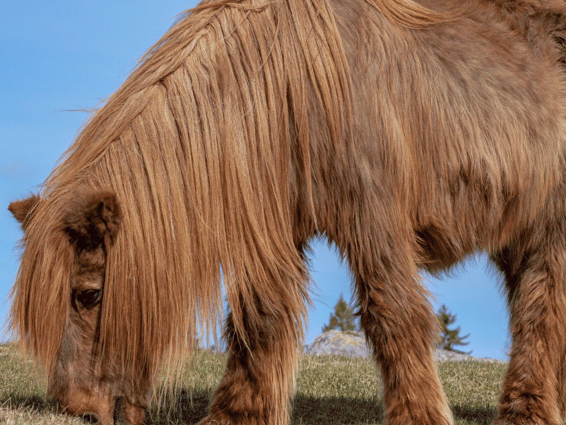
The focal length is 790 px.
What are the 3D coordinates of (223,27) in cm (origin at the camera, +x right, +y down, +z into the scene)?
(-36, -113, 484)

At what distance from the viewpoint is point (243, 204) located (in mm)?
4629

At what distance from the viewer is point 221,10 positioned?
4.94 m

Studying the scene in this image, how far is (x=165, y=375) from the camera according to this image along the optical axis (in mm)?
4610

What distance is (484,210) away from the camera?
5.56 meters

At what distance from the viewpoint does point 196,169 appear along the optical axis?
4512 mm

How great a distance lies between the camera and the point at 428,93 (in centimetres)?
524

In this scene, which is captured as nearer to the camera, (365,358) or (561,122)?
(561,122)

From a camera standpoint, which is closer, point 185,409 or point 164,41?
point 164,41

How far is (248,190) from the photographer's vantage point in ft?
15.1

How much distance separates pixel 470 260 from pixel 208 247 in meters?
2.71

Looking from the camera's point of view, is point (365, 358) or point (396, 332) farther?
point (365, 358)

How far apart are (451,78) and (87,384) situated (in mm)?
3087

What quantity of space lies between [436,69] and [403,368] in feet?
6.67

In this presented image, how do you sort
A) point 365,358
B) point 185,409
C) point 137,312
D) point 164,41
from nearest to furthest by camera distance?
point 137,312 < point 164,41 < point 185,409 < point 365,358

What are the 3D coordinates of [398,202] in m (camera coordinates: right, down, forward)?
(0.73, -0.06, 4.94)

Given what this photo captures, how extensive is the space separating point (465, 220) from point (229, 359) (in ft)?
6.15

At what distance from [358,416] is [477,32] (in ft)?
10.3

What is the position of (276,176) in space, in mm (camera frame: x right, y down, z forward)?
(-39, -214, 4680)

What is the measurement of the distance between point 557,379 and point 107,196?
4216 mm

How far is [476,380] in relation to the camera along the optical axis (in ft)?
28.6

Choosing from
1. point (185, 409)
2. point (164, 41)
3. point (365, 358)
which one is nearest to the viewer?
point (164, 41)

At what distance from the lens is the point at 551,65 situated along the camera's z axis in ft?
21.3
